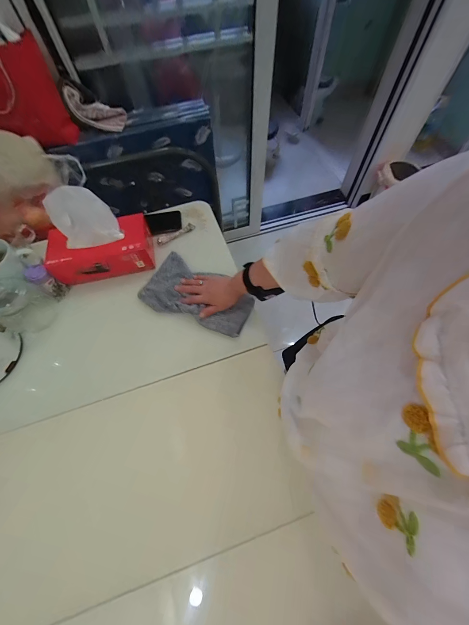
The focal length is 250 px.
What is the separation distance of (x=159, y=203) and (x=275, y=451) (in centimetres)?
106.7

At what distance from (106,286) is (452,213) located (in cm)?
72.0

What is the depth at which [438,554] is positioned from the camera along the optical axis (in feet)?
0.557

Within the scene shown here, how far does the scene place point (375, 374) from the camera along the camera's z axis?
221mm

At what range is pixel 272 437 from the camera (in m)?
0.474

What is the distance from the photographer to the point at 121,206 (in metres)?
1.067

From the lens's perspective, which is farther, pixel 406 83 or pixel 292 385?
pixel 406 83

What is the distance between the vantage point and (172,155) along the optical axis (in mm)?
953

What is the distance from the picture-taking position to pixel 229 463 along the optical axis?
465 mm

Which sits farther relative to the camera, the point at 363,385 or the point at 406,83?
the point at 406,83

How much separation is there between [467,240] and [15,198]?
1.008 m

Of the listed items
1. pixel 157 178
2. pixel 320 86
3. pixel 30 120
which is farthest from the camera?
pixel 320 86

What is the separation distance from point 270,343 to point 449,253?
16.51 inches

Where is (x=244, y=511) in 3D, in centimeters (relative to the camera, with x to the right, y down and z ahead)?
(1.7, 34.1, 43.4)

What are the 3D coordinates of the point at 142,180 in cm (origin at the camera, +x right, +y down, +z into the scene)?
(-36.7, -52.8, 101.5)

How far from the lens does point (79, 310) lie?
0.666 meters

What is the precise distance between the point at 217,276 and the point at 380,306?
1.436ft

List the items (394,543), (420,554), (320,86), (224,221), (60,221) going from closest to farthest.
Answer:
1. (420,554)
2. (394,543)
3. (60,221)
4. (224,221)
5. (320,86)

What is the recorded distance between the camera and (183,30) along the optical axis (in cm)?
187.0

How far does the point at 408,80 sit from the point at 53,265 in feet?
4.850

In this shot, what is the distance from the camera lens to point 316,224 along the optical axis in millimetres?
1674

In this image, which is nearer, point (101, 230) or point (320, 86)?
point (101, 230)

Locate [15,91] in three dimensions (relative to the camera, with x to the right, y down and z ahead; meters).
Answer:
(-0.607, -0.613, 0.702)
